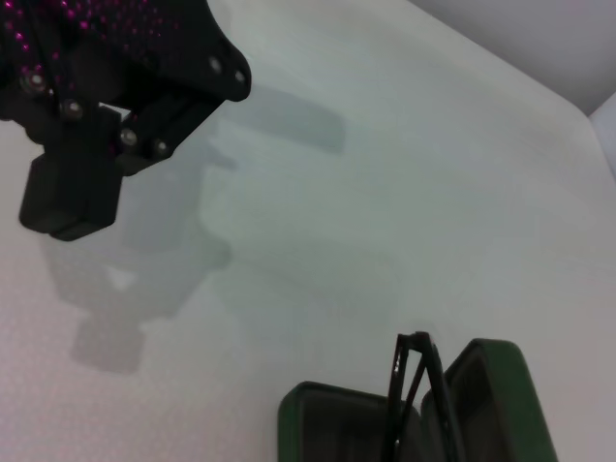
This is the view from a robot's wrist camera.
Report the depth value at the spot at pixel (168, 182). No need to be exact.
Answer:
30 centimeters
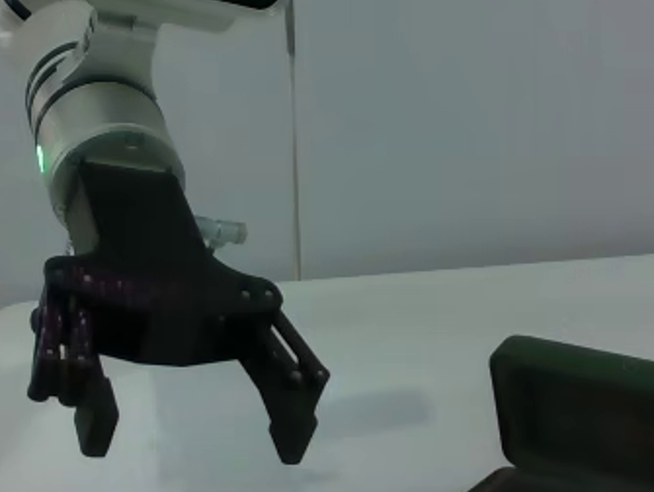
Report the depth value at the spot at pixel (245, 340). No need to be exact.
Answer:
42 centimeters
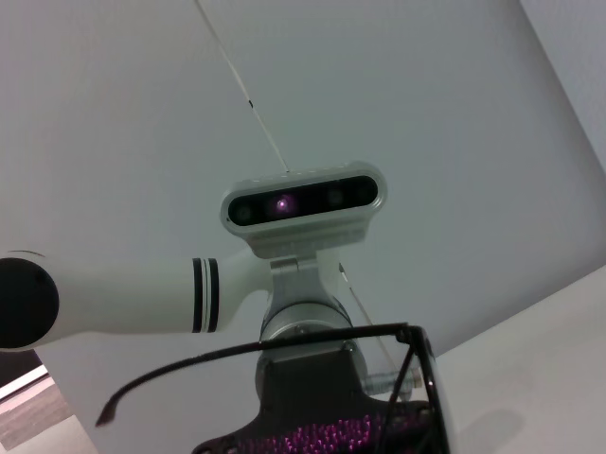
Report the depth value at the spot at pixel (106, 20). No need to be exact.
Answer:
63 centimeters
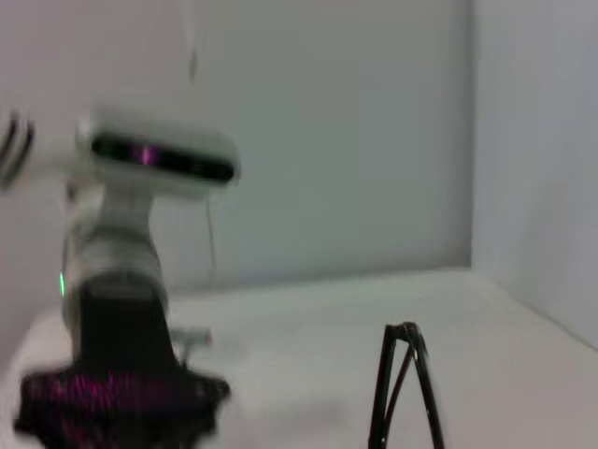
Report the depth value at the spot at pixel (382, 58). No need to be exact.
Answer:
69 centimeters
